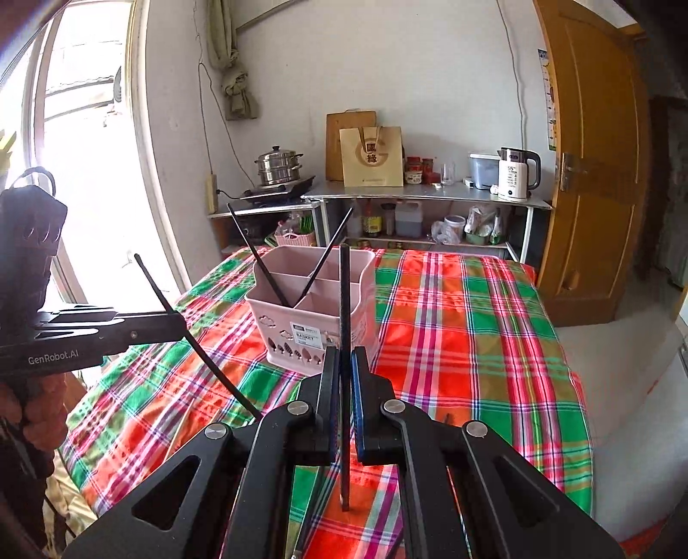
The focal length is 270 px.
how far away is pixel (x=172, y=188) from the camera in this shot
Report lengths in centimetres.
114.3 centimetres
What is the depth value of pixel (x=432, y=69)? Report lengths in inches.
41.4 inches
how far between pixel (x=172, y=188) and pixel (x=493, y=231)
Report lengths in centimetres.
180.1 centimetres
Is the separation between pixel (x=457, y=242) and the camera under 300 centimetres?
Yep
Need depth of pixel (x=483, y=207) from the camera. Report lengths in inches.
46.8 inches
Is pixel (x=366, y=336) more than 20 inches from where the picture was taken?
Nope
